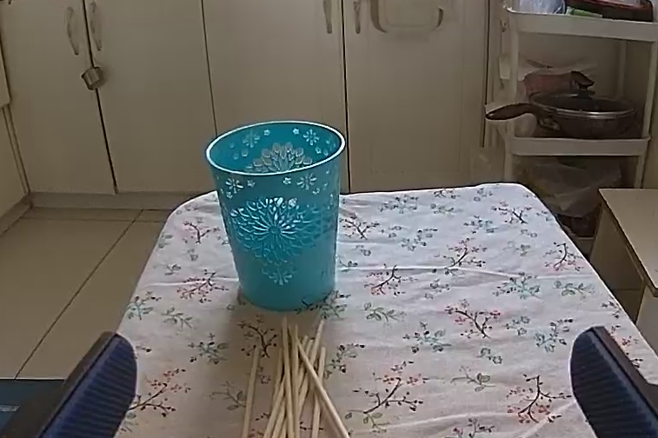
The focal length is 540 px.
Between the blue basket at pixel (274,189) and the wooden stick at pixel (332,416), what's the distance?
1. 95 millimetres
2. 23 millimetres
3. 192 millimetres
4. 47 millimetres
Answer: 3
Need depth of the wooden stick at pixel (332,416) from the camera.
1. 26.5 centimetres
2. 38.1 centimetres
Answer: 2
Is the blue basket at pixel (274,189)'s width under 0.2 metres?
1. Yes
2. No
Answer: 1
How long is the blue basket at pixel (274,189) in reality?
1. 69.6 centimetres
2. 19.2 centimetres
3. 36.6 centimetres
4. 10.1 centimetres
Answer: 2
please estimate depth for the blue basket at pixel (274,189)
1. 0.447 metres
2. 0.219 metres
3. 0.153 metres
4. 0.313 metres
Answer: 1
